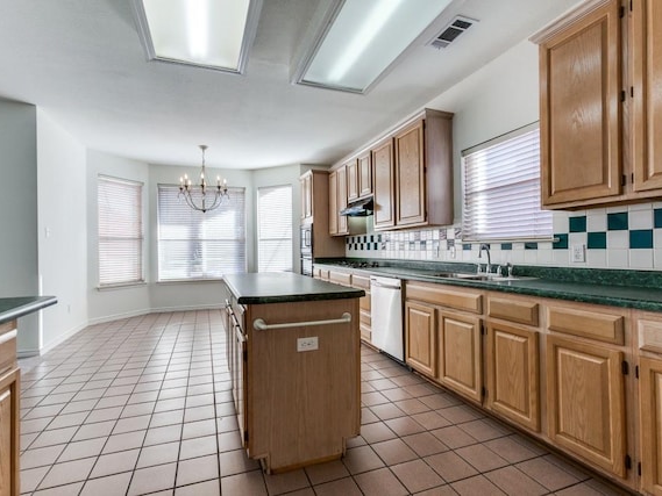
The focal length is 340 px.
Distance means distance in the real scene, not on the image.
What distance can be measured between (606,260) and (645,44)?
117 cm

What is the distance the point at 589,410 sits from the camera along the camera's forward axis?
1.66 m

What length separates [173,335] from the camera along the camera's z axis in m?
4.57

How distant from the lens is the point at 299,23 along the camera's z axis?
2380mm

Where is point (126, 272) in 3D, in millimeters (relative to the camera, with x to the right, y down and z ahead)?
(-3481, 415, 5746)

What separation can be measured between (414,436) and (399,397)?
0.54 meters

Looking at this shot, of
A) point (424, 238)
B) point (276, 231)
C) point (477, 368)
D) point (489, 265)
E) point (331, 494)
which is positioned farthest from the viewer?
point (276, 231)

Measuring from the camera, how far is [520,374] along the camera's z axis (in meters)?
2.01

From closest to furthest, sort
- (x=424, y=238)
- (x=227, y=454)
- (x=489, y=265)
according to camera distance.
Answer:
(x=227, y=454)
(x=489, y=265)
(x=424, y=238)

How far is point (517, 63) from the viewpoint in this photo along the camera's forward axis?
2.71m

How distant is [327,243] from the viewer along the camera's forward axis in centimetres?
578

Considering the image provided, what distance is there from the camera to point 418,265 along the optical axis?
3.91 metres

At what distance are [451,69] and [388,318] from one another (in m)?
2.30

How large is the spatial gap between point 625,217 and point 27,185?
5.22 m

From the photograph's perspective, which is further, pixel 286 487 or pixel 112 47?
pixel 112 47

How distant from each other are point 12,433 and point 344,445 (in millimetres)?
1474

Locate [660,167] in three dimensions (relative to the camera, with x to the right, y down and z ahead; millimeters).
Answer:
(1500, -366, 1599)

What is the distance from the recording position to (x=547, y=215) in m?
2.54

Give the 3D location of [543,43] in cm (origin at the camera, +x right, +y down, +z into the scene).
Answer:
(129, -124, 211)

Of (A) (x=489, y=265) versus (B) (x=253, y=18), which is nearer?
(B) (x=253, y=18)

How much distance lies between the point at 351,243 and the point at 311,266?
2.56 ft

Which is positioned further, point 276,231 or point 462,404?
point 276,231

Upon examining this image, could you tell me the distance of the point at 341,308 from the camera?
1.90m
